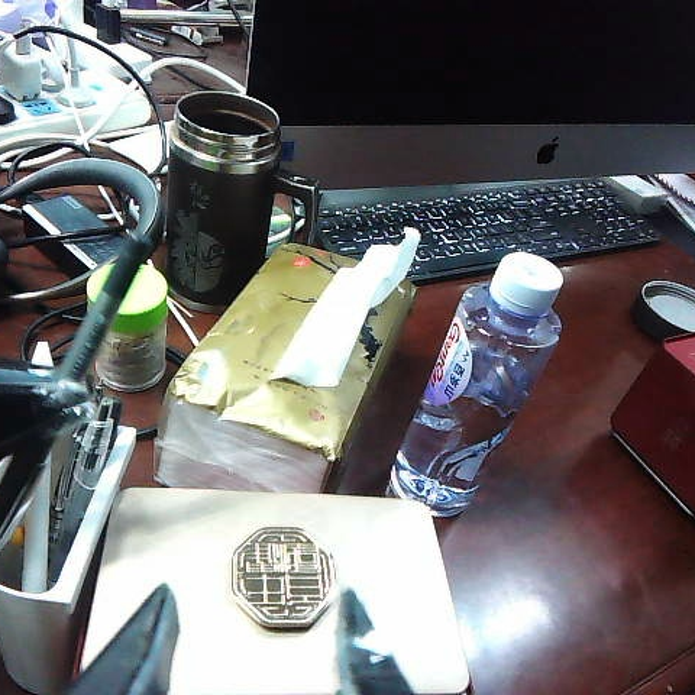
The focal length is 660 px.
vertical aim offset for the pen holder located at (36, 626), gripper frame: Down 6.1 inches.
forward distance from the jaw tips along the tool axis to the pen holder: 4.1 inches.
